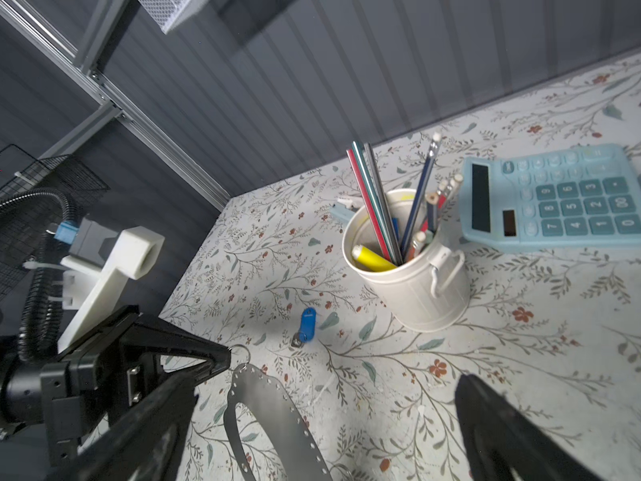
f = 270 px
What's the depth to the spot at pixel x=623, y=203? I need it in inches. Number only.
9.2
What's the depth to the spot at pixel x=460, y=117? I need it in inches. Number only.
18.0
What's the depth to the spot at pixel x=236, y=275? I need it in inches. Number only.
23.4
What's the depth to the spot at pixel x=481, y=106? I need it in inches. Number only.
17.9
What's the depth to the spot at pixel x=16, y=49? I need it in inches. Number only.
23.9
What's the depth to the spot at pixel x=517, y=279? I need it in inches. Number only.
10.4
